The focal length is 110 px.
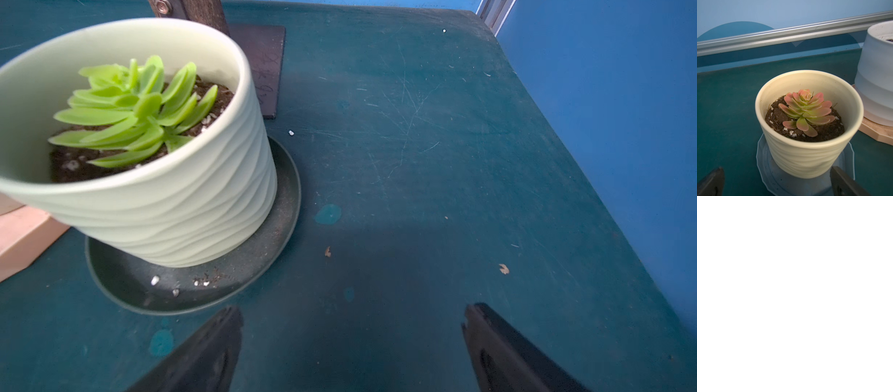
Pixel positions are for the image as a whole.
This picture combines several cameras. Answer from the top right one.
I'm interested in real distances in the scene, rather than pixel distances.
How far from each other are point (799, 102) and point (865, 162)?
0.435 ft

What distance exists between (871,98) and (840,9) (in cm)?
31.9

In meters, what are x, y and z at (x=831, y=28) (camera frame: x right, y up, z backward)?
(0.103, 0.194, -0.363)

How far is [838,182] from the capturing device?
0.256 ft

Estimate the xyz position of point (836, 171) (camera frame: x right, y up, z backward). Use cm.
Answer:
(2.9, -5.1, -8.4)

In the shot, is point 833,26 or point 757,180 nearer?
point 757,180

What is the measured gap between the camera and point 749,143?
18.4cm

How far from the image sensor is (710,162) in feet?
0.53

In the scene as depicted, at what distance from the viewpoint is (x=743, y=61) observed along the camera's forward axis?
1.320 feet

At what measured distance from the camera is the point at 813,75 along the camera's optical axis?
154mm

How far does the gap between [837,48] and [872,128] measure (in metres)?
0.31

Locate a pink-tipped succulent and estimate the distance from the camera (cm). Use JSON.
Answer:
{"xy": [806, 111], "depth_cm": 13.3}

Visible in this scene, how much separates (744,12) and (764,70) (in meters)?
0.17

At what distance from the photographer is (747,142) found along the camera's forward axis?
0.18 m

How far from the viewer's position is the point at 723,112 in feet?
0.77

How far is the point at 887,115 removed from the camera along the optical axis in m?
0.18

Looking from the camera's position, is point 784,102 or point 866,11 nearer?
point 784,102

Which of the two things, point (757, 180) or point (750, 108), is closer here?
point (757, 180)
